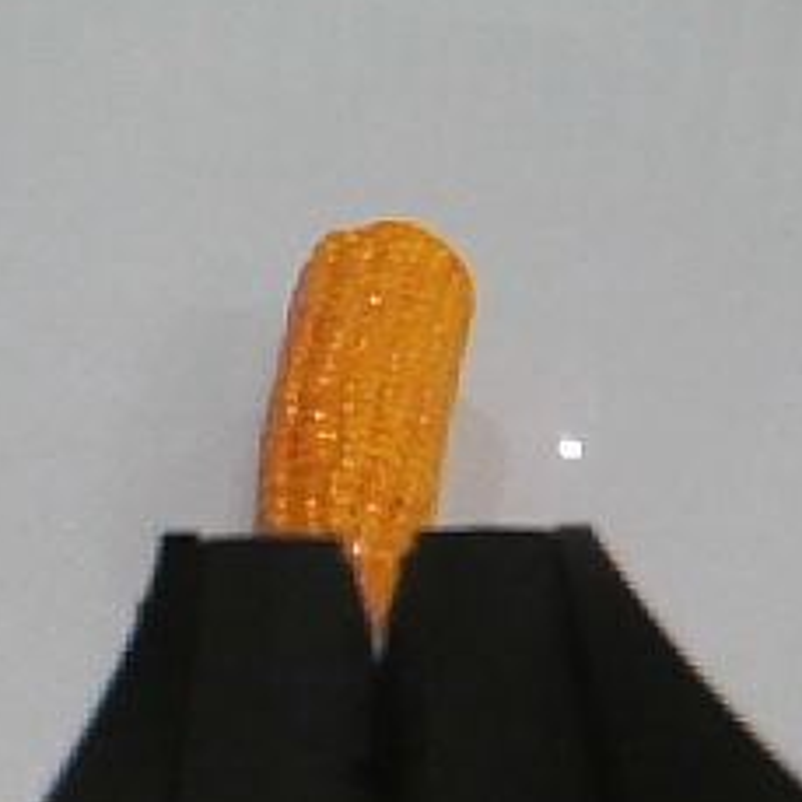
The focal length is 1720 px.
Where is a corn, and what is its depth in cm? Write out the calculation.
Pixel: (383, 295)
Endpoints: (270, 401), (446, 433)
Size in pixels = sqrt((446 - 270)^2 + (433 - 401)^2) = 179 px
Actual size: about 4.0 cm
Depth = focal length * actual size / size in pixels = 1720 * 4.0 / 179 = 38.4 cm
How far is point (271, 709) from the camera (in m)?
0.098
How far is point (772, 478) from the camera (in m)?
0.427
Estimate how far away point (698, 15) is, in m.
0.695
